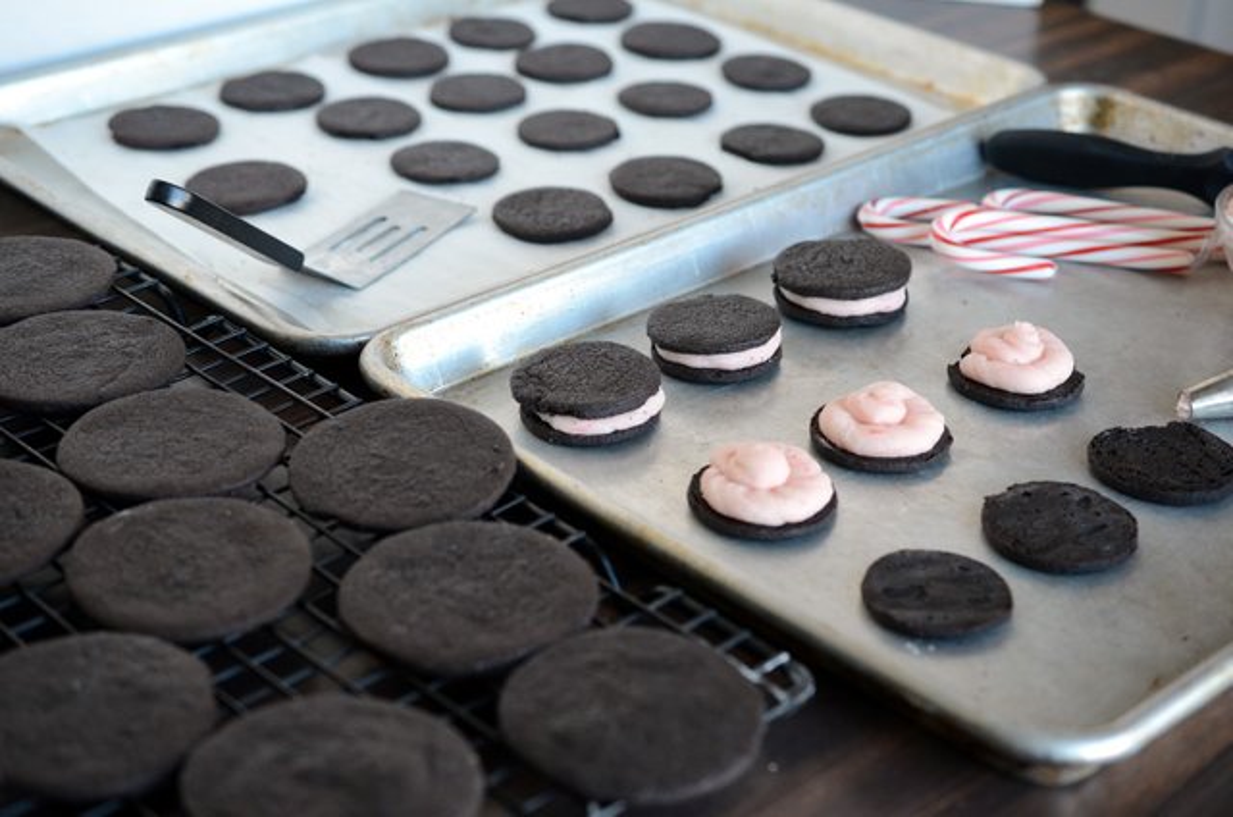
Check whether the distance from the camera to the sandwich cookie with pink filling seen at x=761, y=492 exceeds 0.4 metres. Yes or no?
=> yes
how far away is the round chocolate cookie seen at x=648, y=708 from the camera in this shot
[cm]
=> 71.4 centimetres
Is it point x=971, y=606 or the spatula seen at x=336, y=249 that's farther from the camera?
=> the spatula seen at x=336, y=249
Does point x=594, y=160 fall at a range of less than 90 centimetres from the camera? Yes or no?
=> no
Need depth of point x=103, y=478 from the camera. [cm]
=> 81.1 centimetres
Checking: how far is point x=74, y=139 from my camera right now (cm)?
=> 113.2 centimetres
